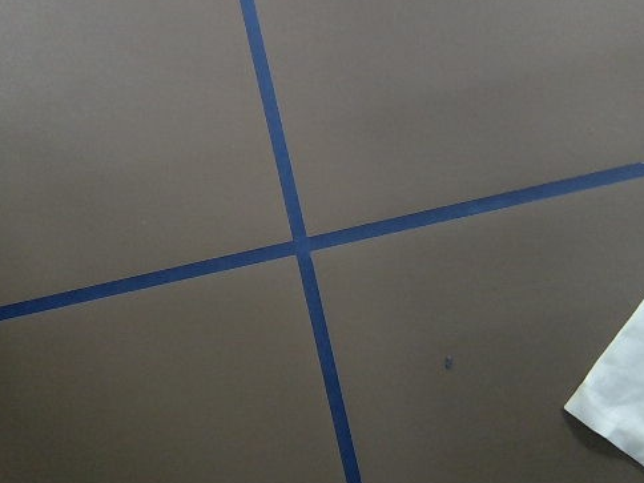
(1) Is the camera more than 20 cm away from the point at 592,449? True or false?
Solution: True.
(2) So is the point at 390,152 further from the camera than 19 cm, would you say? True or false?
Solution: True.
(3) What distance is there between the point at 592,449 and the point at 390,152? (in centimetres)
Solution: Approximately 23.5 cm.
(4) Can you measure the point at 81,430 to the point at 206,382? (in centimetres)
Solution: That's roughly 9.6 cm.
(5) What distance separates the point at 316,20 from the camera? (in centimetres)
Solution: The point at 316,20 sits about 43.1 cm away.
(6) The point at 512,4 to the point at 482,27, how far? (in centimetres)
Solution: About 2.5 cm.
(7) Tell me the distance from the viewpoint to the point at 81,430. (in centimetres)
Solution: 42.6 cm.
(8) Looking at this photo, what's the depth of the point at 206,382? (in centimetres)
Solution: I'd estimate 42.4 cm.
